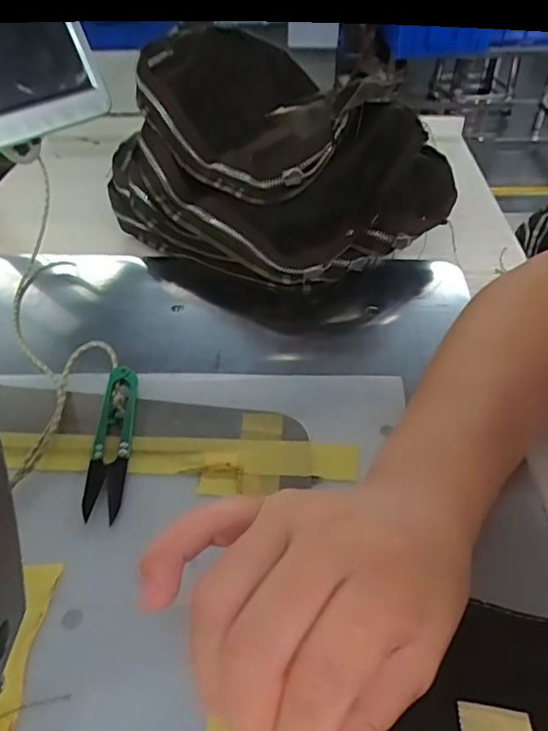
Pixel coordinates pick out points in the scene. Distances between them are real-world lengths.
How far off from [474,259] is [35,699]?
42.9 cm

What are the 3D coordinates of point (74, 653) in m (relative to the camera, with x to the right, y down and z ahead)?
(-0.089, 0.129, 0.246)

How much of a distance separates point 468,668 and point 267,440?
0.152 meters

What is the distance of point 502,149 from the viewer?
89.69 inches

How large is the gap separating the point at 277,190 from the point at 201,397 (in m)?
0.159

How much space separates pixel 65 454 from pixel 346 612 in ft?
0.742

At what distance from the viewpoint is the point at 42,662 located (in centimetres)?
24.4

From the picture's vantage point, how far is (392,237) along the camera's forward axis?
409 mm

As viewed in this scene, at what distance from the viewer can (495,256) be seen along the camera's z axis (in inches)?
19.16

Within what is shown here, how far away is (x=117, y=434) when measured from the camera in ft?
1.099

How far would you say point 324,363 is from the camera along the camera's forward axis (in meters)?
0.455

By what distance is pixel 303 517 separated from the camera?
17.7 cm

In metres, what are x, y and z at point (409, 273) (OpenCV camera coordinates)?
(0.112, -0.076, 0.455)

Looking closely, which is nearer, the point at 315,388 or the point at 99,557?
the point at 99,557

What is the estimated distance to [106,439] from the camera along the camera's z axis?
0.330m

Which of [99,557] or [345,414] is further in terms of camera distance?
[345,414]

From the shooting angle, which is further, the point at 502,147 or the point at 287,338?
the point at 502,147

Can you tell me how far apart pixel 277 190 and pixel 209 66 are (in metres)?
0.177

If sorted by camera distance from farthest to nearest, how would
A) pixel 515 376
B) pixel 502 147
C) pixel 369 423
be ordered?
1. pixel 502 147
2. pixel 369 423
3. pixel 515 376

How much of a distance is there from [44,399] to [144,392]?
6.2 cm

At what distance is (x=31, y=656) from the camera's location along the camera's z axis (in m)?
0.246

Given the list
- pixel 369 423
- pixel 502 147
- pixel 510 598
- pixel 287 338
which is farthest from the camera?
pixel 502 147

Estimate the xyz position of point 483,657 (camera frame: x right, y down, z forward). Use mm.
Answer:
(89, 124, 235)
